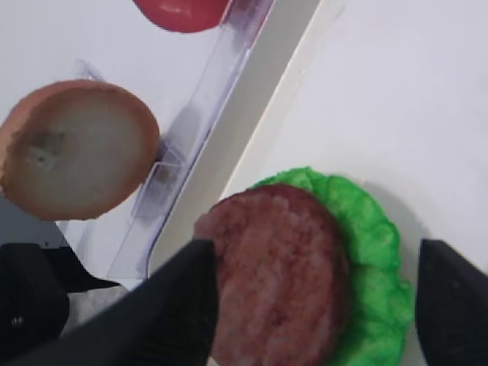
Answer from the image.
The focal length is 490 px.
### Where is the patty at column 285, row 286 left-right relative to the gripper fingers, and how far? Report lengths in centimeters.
My estimate is 1.3cm left.

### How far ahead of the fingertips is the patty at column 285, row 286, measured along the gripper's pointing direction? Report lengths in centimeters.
7.2cm in the pointing direction.

